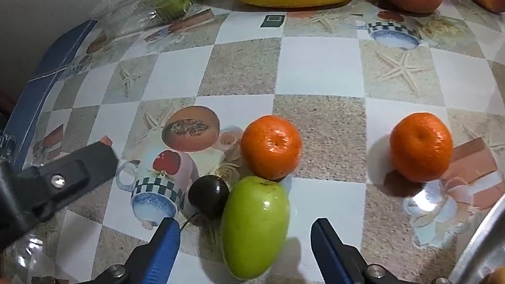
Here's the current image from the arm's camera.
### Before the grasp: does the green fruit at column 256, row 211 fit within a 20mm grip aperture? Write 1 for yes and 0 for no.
0

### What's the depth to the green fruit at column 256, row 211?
I'd say 120mm.

